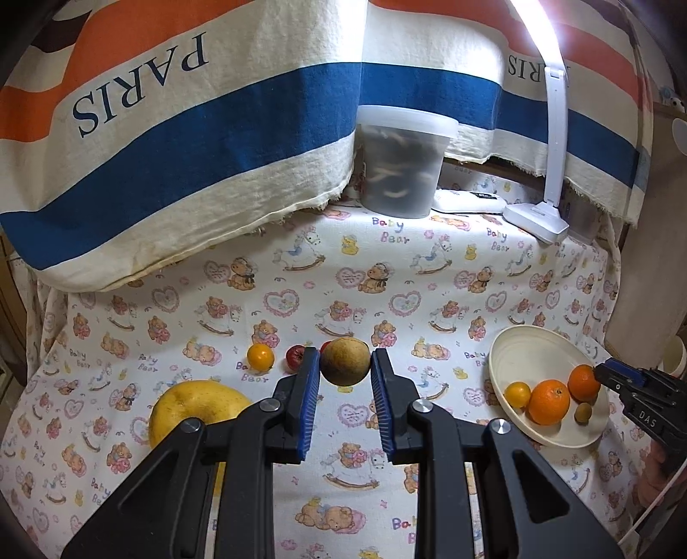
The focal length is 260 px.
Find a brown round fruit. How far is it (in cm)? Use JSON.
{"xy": [344, 360], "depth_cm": 11.4}
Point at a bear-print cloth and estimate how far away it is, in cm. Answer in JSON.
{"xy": [428, 290], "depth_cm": 28.0}
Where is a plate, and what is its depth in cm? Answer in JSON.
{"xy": [528, 354], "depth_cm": 28.3}
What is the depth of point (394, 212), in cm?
24.9
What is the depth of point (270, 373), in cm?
25.6
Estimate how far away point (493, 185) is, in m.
0.337
